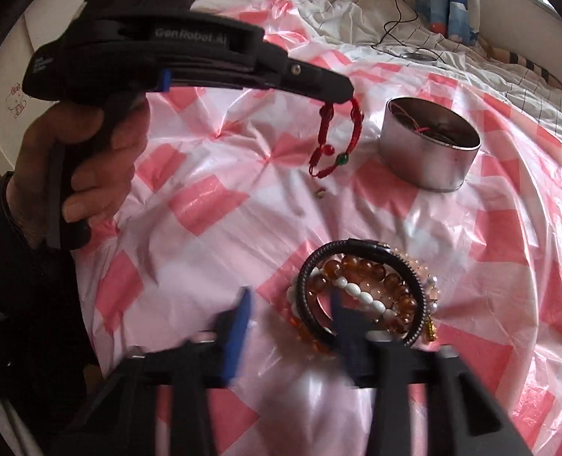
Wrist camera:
Along the camera's viewing axis, the surface at (308,355) is 0.12 m out.
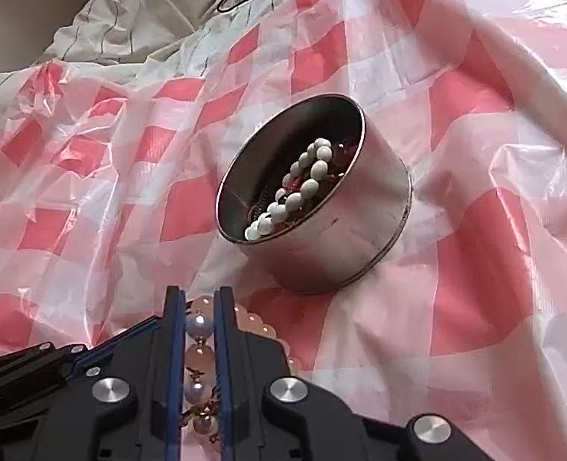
Along the camera's viewing axis, the surface at (61,375) is 0.20 m out.
